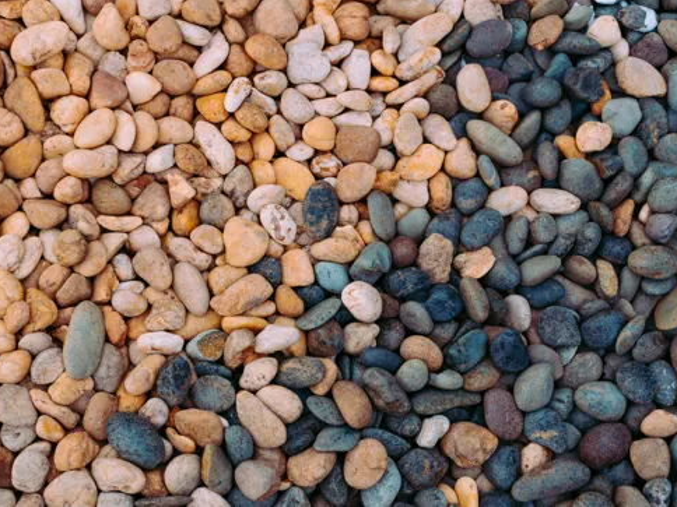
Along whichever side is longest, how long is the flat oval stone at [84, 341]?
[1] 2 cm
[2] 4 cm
2
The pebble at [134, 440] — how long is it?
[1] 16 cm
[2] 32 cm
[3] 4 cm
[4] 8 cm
3
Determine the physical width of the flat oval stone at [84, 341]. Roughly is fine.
2 cm.
